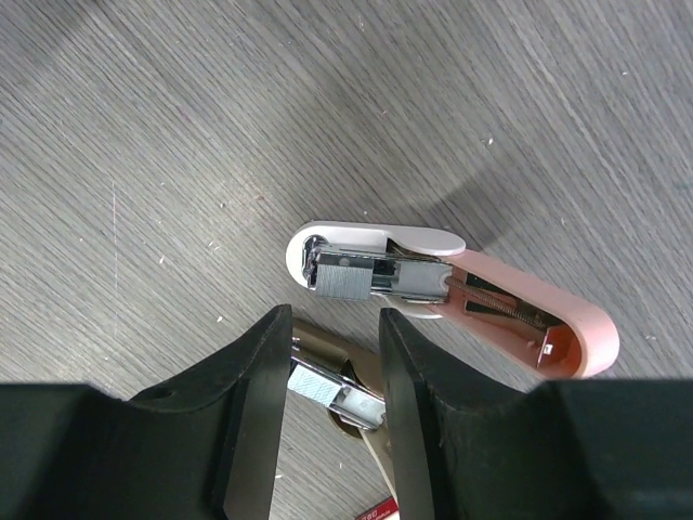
1. Where along the depth axis is pixel (75, 205), counting from the camera?
[A] 6.6 in [B] 17.4 in [C] 10.7 in
A
2. From the camera, how far is pixel (319, 304)?
[A] 13.7 in [B] 7.2 in
B
3. State how much farther from the camera pixel (482, 326) is than pixel (570, 410).
[A] 4.4 in [B] 2.1 in [C] 9.3 in
A
4. depth from camera for pixel (466, 40)
[A] 1.3 in [B] 2.7 in [C] 5.7 in [D] 11.9 in
C
